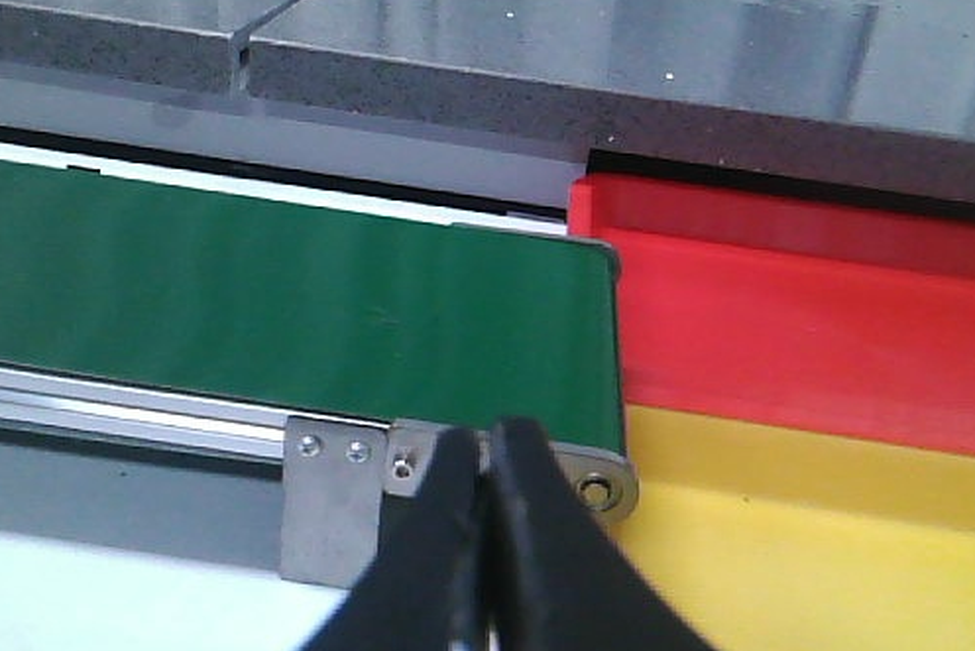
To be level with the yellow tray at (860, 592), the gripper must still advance 8 inches.
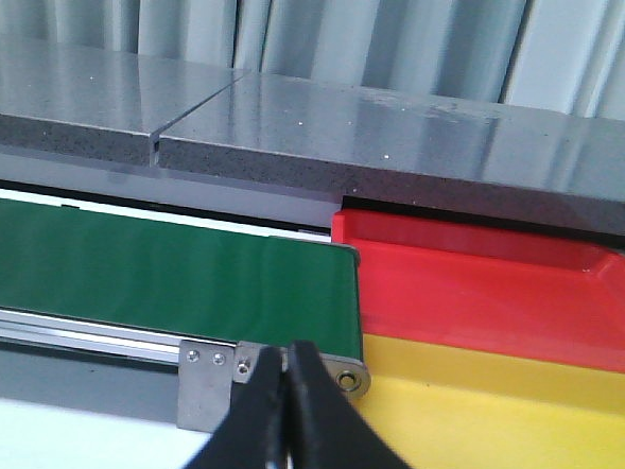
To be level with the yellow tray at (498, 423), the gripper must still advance 8 inches.
